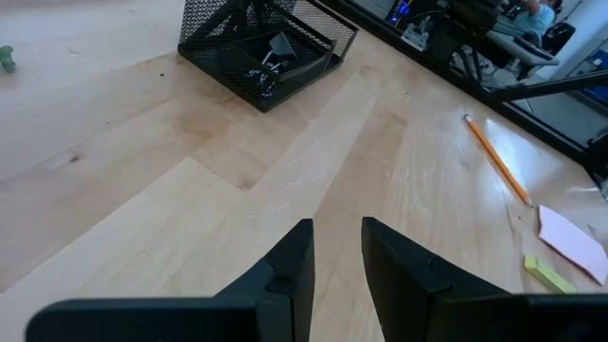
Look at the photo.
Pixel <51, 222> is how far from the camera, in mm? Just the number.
143
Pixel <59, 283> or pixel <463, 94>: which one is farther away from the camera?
pixel <463, 94>
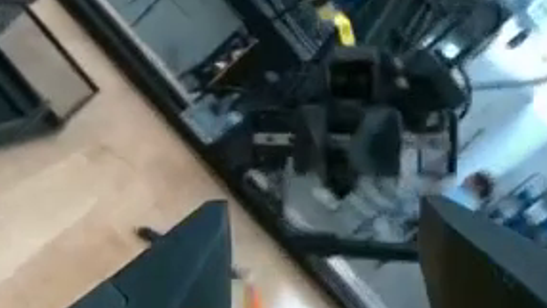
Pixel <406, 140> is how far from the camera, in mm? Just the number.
534
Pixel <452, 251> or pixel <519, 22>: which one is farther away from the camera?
pixel <519, 22>
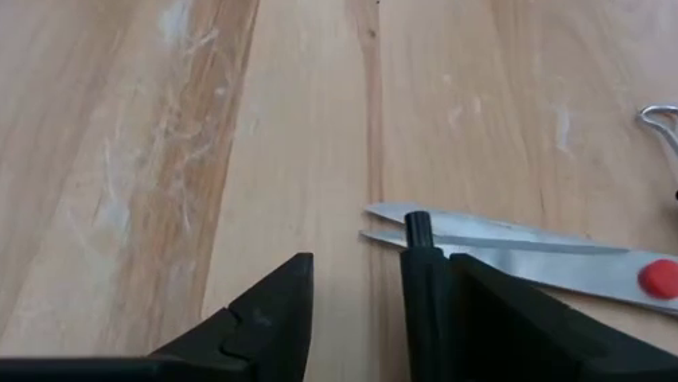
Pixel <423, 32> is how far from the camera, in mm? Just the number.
164
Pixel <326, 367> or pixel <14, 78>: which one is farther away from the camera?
pixel <14, 78>
